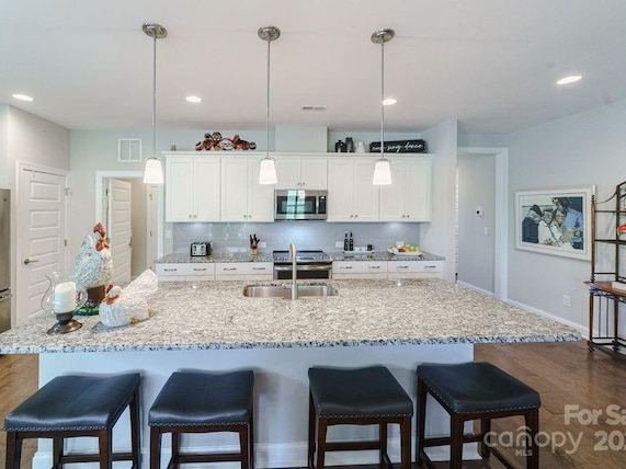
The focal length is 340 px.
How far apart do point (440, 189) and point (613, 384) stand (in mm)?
2622

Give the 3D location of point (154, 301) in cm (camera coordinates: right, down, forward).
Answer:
(-98, 42, 217)

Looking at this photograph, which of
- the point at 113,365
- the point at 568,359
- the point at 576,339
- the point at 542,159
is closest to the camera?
the point at 576,339

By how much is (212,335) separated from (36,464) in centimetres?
139

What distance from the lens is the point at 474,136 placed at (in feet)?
16.2

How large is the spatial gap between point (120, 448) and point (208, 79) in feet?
9.13

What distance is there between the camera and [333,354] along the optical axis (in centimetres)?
193

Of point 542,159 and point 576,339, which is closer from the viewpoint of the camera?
point 576,339

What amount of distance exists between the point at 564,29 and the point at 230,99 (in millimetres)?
2824

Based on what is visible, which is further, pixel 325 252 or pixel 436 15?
pixel 325 252

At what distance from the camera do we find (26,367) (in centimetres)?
333

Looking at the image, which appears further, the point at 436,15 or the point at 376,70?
the point at 376,70

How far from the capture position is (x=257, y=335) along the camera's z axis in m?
1.55

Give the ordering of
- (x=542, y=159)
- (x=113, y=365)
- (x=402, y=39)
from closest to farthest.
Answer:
(x=113, y=365)
(x=402, y=39)
(x=542, y=159)

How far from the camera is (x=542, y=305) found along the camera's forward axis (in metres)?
4.45

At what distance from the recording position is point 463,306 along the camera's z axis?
2017 millimetres

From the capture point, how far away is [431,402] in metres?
2.00

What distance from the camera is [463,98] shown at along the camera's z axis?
3.39m

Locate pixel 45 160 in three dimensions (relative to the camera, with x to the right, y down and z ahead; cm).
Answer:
(-332, -92, 441)

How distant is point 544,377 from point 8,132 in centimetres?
595

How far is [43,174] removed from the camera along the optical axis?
4388 mm

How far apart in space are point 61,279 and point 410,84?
2977 millimetres

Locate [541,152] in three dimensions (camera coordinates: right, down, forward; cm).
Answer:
(301, -108, 439)
